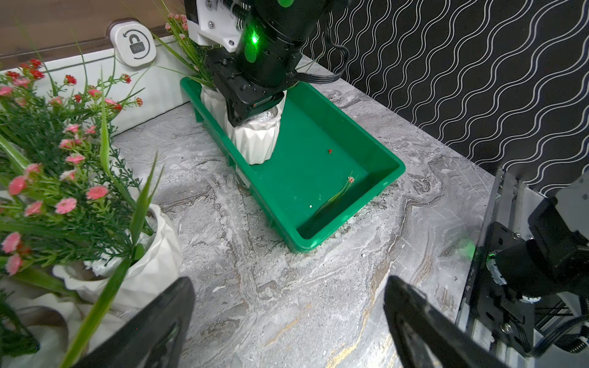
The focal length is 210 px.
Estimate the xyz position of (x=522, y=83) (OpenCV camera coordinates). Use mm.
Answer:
(473, -173, 419)

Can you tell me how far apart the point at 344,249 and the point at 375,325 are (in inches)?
3.62

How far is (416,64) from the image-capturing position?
1.764 ft

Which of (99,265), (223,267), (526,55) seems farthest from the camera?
(526,55)

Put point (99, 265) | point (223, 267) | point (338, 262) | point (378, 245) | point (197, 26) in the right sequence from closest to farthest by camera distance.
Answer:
point (99, 265) < point (197, 26) < point (223, 267) < point (338, 262) < point (378, 245)

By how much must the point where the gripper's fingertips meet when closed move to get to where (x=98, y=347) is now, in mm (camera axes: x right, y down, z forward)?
(-56, -3, -35)

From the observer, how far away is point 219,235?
0.286 m

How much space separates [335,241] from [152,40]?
383 mm

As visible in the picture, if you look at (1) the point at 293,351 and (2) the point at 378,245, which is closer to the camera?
(1) the point at 293,351

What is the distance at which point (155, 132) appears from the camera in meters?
0.375

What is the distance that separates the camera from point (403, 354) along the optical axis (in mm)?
83

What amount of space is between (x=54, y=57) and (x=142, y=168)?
0.152m

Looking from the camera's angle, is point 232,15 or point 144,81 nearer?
point 232,15

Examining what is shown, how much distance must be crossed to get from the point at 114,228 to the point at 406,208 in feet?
1.364

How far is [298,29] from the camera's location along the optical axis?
0.609 ft

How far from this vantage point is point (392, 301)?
3.57 inches

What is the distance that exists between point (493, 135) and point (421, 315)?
24.55 inches

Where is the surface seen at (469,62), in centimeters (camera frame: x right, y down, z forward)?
(40.3, -23.6, 46.2)

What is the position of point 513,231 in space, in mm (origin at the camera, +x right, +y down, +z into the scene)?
(425, 103, 392)

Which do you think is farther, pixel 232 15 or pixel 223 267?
pixel 223 267

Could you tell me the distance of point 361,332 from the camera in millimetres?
249

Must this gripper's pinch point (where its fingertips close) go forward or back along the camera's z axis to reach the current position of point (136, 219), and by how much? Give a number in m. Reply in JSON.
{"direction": "forward", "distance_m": 0.065}

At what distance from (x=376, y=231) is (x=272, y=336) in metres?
0.212

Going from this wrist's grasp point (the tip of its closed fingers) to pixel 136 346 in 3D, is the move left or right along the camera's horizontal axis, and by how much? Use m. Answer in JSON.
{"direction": "left", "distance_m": 0.047}

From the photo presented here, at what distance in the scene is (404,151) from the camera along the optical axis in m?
0.482

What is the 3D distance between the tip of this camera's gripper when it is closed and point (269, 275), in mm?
189

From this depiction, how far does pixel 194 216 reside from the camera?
0.297m
